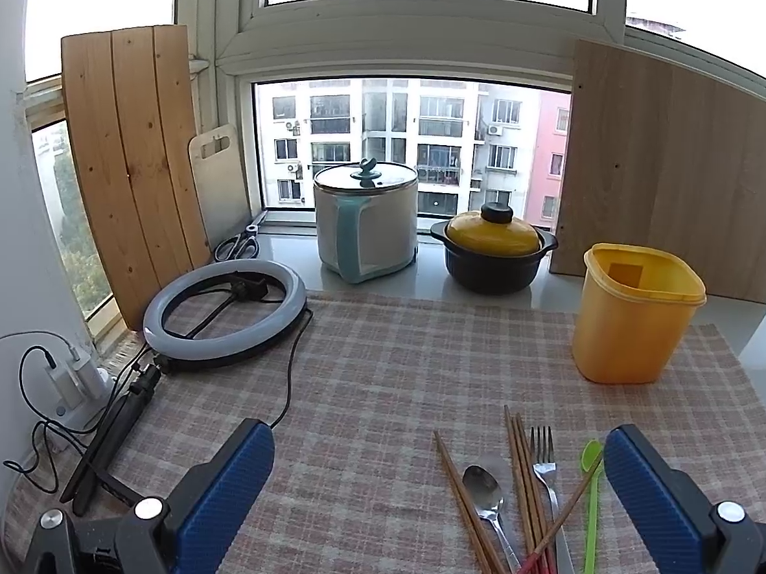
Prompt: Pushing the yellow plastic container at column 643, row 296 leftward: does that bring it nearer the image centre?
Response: Yes

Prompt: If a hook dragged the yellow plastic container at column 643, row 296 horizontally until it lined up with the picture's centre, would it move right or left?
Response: Left

